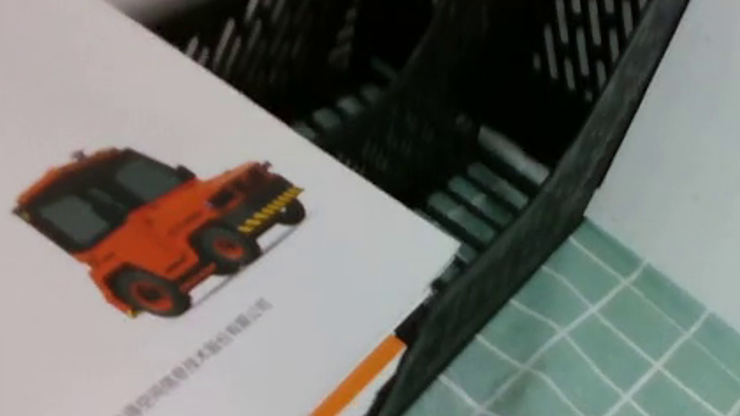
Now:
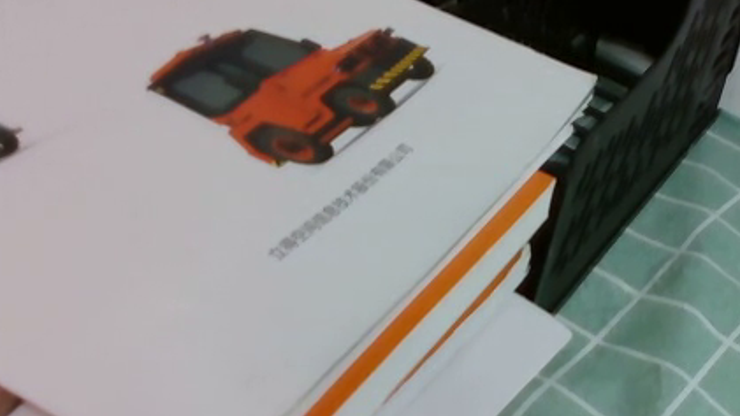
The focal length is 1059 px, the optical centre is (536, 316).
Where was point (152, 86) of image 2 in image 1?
[17, 210]
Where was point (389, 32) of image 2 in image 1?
[266, 167]
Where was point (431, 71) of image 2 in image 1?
[302, 216]
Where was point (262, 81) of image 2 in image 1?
[131, 213]
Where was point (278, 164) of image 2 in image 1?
[134, 314]
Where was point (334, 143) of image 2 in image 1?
[194, 292]
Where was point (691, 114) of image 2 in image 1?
[555, 230]
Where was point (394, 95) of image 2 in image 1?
[261, 241]
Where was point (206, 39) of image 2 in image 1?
[80, 156]
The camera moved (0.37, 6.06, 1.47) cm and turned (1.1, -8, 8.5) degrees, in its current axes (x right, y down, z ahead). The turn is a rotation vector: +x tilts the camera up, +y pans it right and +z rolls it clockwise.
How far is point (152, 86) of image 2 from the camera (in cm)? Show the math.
In image 1: (17, 210)
Lens distortion: small
Corrected for the turn = (17, 210) rotated by (-1.1, 8, -8.5) degrees = (182, 299)
Disparity in y = 299 - 86 = 213 px
Pixels from centre = 299 - 316 = -17 px
Depth = (focal length × move down - pixels from centre × move ahead) / disparity = (1059 × 6.06 - (-17) × 1.47) / 213 = (6417.54 - (-24.99)) / 213 = 6442.53 / 213 = 30.2 cm
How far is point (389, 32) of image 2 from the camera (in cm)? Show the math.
In image 1: (266, 167)
Lens distortion: small
Corrected for the turn = (266, 167) rotated by (-1.1, 8, -8.5) degrees = (402, 221)
Disparity in y = 221 - 32 = 189 px
Pixels from centre = 221 - 316 = -95 px
Depth = (focal length × move down - pixels from centre × move ahead) / disparity = (1059 × 6.06 - (-95) × 1.47) / 189 = (6417.54 - (-139.65)) / 189 = 6557.19 / 189 = 34.7 cm
